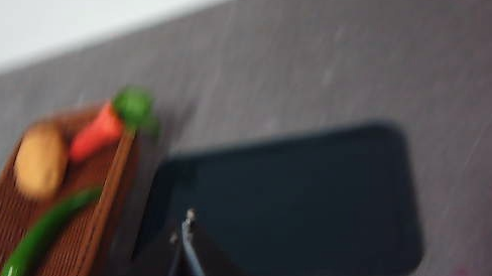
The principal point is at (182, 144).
From the gripper's fingertips, what is the position of the carrot, in cm? Axes: x right, y down, z forward. Answer: [-9.3, -4.5, 41.4]
where's the pepper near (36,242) relative to the fingertips? xyz in cm, axes x right, y down, z forward Answer: [-16.8, 8.3, 40.1]
